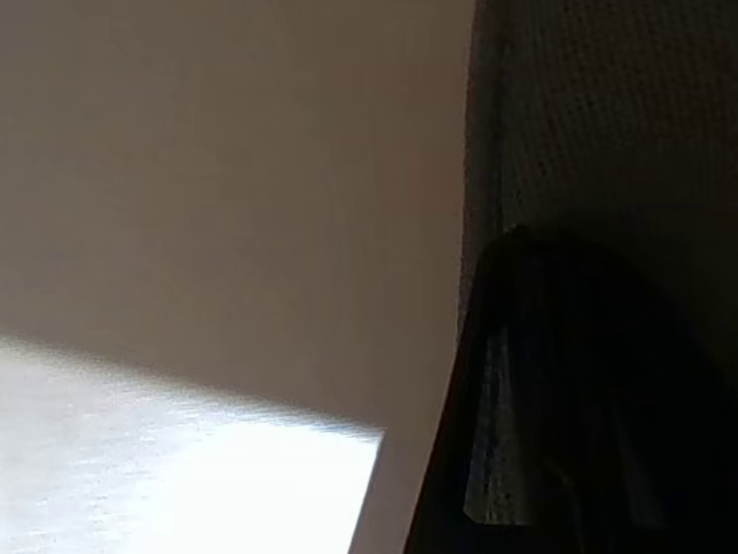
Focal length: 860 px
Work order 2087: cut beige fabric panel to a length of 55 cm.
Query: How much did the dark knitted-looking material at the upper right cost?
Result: Can't tell from the photo
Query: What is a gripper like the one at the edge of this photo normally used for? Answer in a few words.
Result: Grasping and holding objects
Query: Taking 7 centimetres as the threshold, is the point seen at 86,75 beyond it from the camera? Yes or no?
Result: yes
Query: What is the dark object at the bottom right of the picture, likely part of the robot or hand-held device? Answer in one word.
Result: Gripper
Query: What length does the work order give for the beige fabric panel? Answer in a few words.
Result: 55 cm
